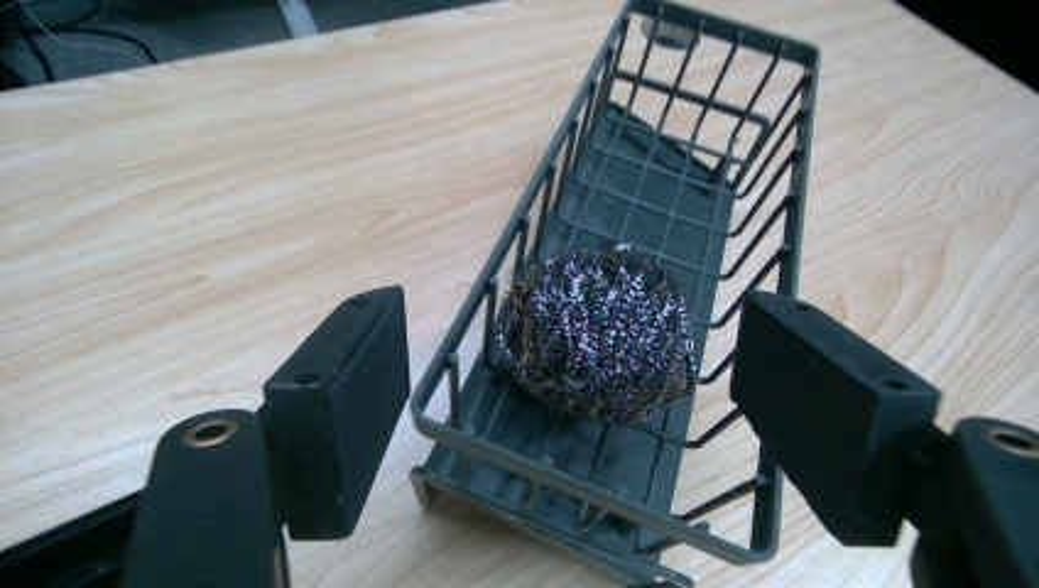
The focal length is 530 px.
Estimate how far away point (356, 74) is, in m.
0.353
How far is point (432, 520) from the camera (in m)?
0.210
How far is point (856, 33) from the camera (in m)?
0.463
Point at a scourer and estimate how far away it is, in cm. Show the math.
Location: (596, 339)
Endpoints: (505, 353), (689, 323)
Size in pixels = √((689 − 505)² + (353 − 323)²) = 186 px
Real size ≈ 5.8 cm
Distance = focal length × real size / size in pixels = 530 × 5.8 / 186 = 16.5 cm
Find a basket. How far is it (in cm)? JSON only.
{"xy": [672, 170], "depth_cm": 29.0}
